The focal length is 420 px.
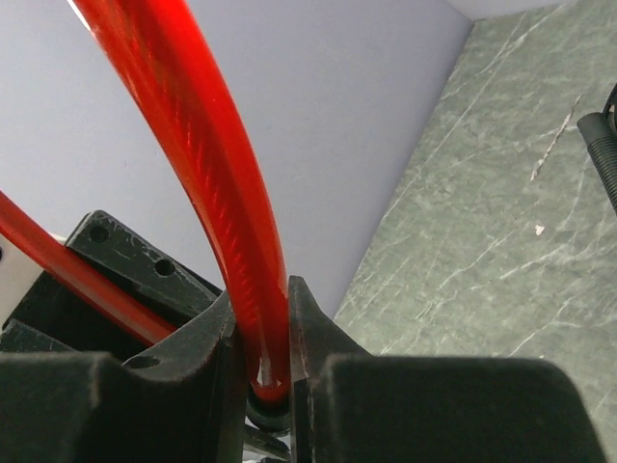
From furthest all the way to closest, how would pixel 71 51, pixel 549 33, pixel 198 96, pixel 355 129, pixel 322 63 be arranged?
1. pixel 355 129
2. pixel 322 63
3. pixel 71 51
4. pixel 549 33
5. pixel 198 96

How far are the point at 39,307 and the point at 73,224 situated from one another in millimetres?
585

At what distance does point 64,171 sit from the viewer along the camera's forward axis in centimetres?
65.5

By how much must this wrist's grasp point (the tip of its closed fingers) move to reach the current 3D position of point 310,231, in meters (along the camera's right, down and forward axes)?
(0.017, -0.019, 0.638)

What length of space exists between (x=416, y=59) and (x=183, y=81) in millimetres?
743

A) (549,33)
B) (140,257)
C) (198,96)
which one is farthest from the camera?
(549,33)

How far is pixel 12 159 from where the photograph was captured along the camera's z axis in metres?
0.63

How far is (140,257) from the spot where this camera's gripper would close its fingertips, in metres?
0.07

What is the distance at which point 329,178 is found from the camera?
0.76 metres

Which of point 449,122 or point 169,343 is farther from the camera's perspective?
point 449,122

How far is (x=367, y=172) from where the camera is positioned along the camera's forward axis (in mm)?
776

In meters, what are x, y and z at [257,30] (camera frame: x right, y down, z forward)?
(-0.081, -0.319, 0.657)

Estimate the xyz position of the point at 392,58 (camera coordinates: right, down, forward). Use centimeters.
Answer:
(14.4, -29.7, 72.2)

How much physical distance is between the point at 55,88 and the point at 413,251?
608mm

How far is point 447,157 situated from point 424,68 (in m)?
0.19

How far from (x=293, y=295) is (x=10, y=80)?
2.281ft

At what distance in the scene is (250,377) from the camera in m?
0.11

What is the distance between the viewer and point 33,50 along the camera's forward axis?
1.940ft

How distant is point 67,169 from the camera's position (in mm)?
656

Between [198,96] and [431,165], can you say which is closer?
[198,96]

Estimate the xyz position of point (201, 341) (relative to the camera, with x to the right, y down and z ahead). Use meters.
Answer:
(-0.022, 0.022, 0.084)

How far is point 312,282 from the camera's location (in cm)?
82.1

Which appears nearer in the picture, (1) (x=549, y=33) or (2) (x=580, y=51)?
(2) (x=580, y=51)

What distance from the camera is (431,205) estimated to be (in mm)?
661

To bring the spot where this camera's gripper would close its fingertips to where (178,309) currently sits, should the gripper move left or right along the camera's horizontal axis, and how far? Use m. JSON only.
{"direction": "left", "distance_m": 0.042}

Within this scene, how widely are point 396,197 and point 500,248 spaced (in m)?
0.28

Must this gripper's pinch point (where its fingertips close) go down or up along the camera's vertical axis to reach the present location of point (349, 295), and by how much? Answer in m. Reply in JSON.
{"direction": "down", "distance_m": 0.105}
